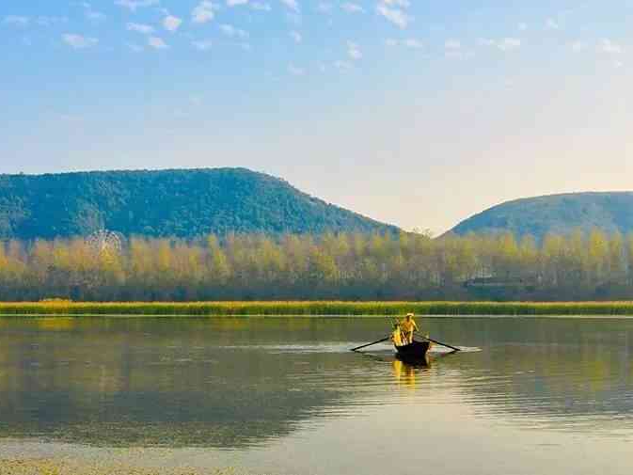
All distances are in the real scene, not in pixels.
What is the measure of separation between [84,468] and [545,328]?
51.5 m

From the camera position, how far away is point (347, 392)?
30236 millimetres

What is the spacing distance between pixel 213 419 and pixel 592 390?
11093mm

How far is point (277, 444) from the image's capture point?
21057 mm

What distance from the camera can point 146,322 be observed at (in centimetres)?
7835

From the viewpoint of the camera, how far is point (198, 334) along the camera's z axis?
60841mm

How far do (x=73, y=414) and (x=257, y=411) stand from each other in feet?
13.2

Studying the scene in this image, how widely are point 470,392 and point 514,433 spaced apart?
775cm

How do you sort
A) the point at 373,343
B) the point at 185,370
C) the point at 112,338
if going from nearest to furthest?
1. the point at 185,370
2. the point at 373,343
3. the point at 112,338

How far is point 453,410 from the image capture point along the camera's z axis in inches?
1039

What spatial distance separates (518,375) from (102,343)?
22545mm

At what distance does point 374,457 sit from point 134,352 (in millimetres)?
26920

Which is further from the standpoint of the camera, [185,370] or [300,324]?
[300,324]

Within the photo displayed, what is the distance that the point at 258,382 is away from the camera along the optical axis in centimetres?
3265

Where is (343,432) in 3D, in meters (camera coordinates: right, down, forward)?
(0.52, 3.76, 22.68)

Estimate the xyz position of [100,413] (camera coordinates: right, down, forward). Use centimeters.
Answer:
(-474, 386, 2544)

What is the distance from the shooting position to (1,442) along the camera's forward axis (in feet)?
68.8

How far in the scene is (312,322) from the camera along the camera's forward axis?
78928 millimetres

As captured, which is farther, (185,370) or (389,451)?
(185,370)

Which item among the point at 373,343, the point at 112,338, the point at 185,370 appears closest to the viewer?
the point at 185,370

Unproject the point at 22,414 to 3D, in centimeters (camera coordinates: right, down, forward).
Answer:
(-643, 387, 2527)

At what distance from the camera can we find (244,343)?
5125 centimetres

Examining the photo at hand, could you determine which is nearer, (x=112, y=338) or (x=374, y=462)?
(x=374, y=462)
